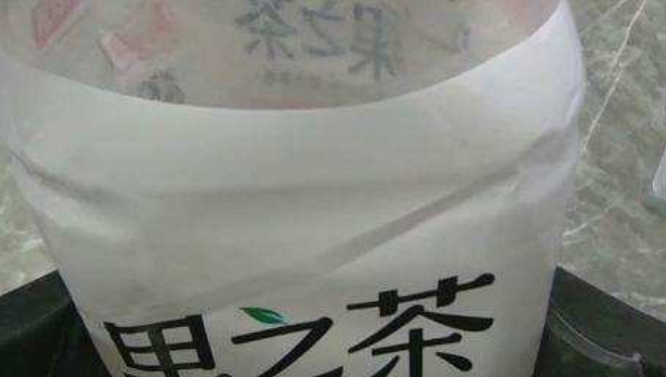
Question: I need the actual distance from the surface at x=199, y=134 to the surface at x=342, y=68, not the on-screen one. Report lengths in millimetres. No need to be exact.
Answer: 16 millimetres

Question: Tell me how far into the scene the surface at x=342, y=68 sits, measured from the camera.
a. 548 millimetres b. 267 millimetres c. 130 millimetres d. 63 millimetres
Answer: d

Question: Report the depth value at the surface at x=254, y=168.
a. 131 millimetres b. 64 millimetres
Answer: b

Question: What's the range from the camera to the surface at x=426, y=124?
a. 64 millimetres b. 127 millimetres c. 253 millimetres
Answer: a

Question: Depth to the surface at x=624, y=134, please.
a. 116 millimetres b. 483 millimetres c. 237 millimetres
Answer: b

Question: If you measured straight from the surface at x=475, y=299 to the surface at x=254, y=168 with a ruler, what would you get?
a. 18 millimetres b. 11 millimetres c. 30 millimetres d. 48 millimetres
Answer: c

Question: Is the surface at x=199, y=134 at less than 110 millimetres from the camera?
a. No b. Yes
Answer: b

